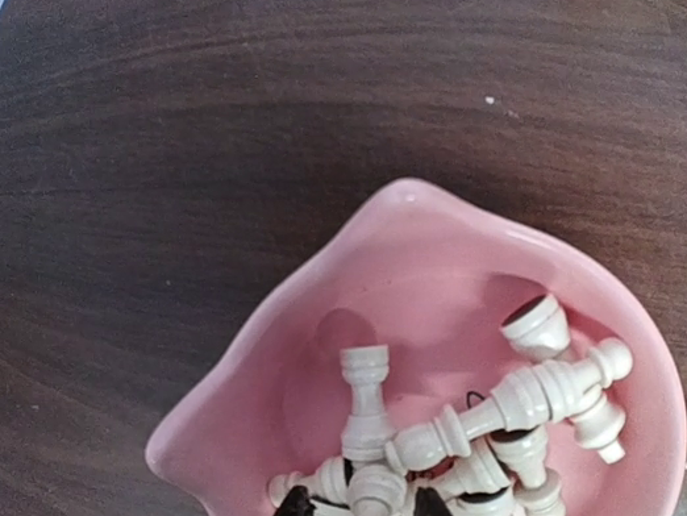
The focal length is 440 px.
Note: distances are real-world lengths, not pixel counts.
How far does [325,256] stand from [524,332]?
0.181ft

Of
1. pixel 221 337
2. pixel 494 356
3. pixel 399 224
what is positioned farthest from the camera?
pixel 221 337

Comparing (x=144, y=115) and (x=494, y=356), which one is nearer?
(x=494, y=356)

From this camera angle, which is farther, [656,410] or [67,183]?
[67,183]

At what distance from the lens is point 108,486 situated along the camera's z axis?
0.479 feet

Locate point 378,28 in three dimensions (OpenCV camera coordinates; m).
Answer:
(0.012, -0.085, 0.150)

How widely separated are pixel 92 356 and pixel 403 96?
151 millimetres

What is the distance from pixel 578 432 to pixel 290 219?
112 millimetres

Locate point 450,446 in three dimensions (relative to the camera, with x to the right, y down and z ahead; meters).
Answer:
(0.027, 0.047, 0.102)

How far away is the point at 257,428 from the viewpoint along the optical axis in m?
0.114

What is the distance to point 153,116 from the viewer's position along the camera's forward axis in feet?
0.522

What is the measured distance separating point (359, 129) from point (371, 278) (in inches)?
2.20

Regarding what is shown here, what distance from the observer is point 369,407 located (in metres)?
0.113

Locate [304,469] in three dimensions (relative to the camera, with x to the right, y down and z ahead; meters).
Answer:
(-0.012, 0.065, 0.126)

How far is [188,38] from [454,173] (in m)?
0.120

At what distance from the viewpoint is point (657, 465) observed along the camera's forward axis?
89 millimetres

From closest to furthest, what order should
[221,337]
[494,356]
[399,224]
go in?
[399,224], [494,356], [221,337]

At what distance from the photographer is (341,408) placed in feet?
0.427

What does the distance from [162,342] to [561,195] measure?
14.7cm

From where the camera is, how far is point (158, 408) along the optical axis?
0.146 meters

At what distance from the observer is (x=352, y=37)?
0.494 ft

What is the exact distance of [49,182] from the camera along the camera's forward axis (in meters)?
0.164

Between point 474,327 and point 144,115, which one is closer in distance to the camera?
point 474,327
